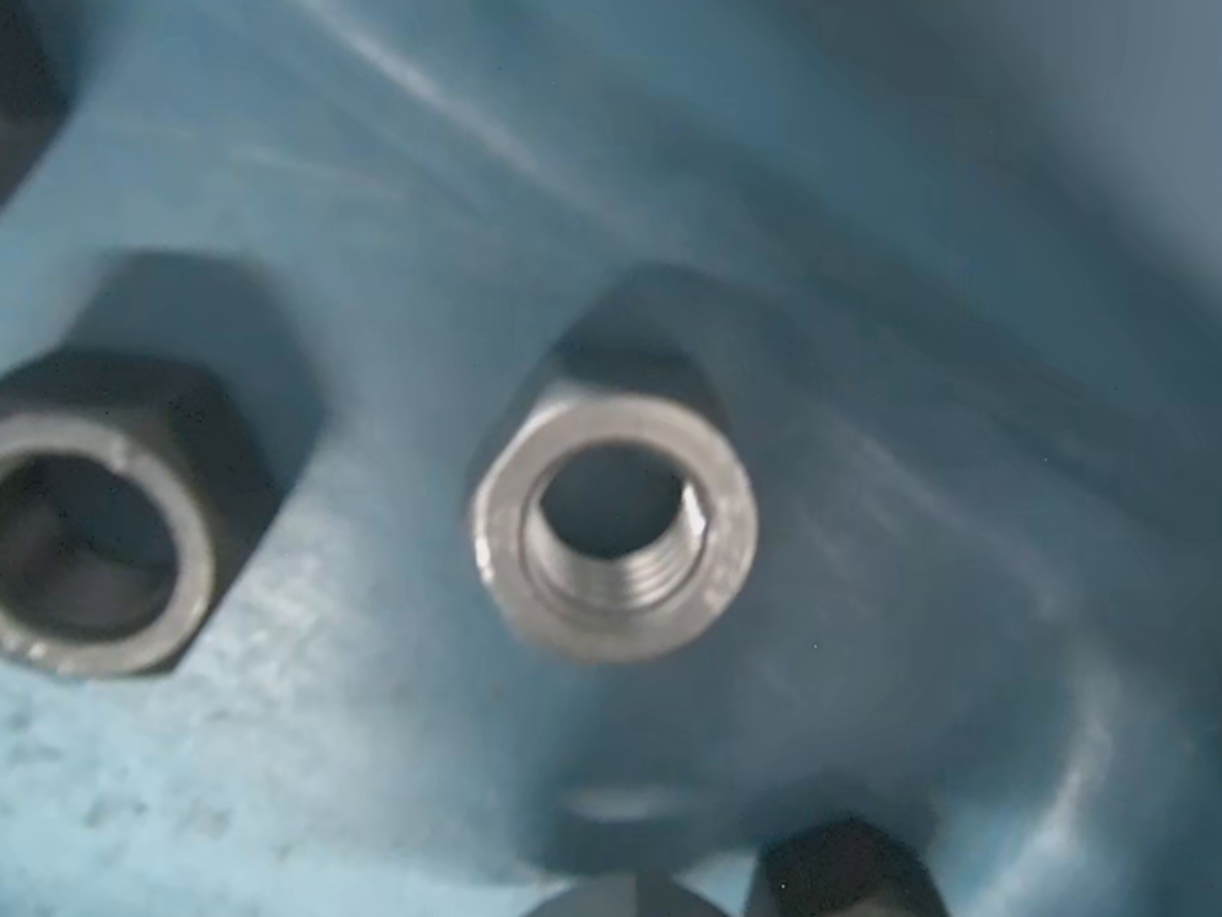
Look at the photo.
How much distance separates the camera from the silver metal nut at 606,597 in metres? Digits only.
0.090

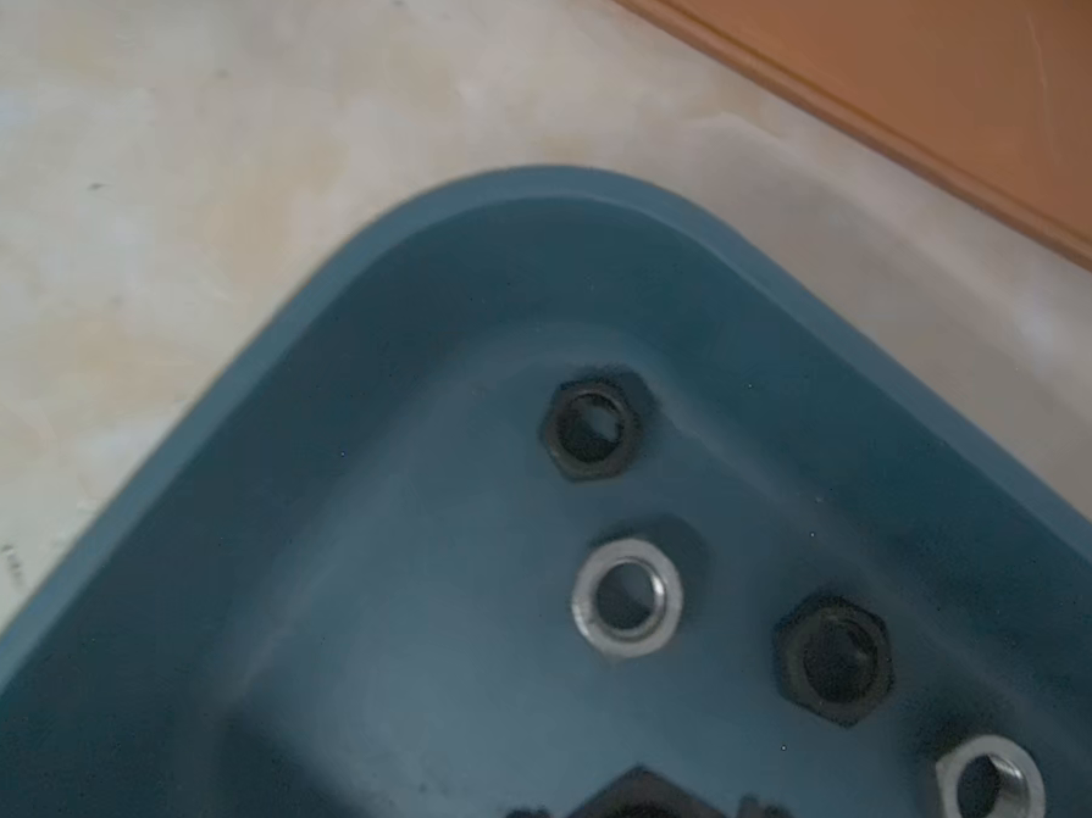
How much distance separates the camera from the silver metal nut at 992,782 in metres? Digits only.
0.186

